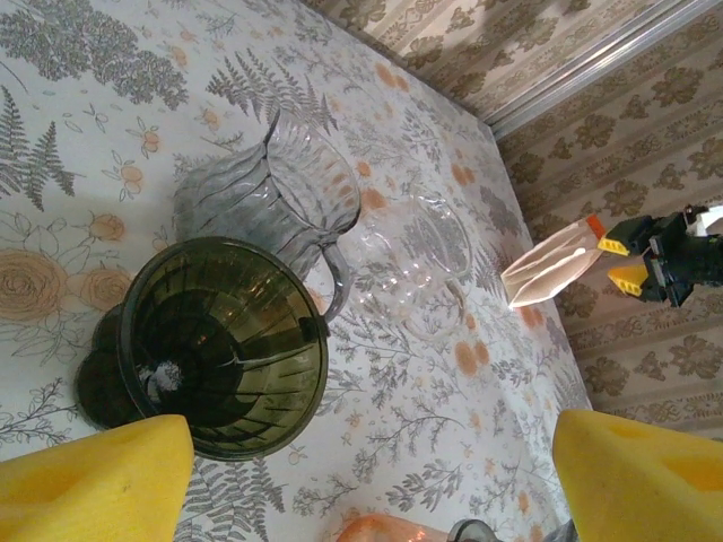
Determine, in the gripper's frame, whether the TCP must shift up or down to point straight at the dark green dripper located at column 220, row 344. Move down.
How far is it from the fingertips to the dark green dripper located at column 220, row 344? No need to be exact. Something like 18 cm.
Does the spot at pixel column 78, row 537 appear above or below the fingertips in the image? The spot at pixel column 78, row 537 appears below the fingertips in the image.
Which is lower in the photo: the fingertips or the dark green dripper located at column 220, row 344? In the photo, the fingertips appear lower than the dark green dripper located at column 220, row 344.
